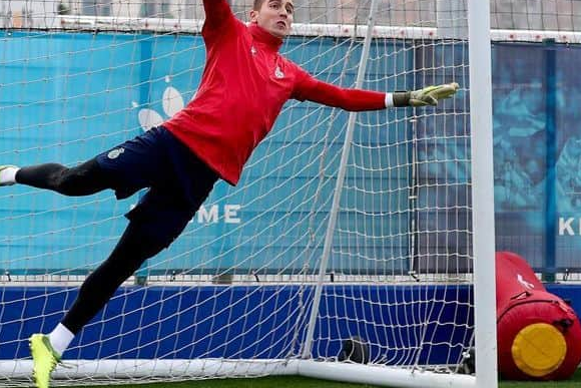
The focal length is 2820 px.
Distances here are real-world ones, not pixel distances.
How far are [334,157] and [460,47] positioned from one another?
121 centimetres

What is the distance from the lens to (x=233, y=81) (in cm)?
1384

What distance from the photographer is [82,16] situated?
19849 mm

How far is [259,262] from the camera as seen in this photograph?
791 inches

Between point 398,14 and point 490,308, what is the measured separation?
425cm

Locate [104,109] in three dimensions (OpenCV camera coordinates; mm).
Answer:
(-1295, -586, 19602)

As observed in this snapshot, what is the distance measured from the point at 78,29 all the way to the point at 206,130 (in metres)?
6.12

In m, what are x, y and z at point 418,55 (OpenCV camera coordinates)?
(0.94, -1.02, 20.74)

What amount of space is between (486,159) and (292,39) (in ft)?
10.9

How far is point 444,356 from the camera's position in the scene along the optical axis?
20.6 meters

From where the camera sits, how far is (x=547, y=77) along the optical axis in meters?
21.3

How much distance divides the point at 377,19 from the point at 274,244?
1979 millimetres

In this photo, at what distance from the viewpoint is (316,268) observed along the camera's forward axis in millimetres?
20499

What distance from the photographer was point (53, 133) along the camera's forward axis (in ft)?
63.5

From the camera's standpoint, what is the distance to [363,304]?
2031cm

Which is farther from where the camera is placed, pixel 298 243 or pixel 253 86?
pixel 298 243

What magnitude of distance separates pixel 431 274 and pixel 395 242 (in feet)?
1.16

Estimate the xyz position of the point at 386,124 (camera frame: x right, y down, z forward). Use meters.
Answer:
(0.70, -0.50, 20.53)

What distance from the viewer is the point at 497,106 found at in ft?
68.9

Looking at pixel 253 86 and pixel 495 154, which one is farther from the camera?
pixel 495 154
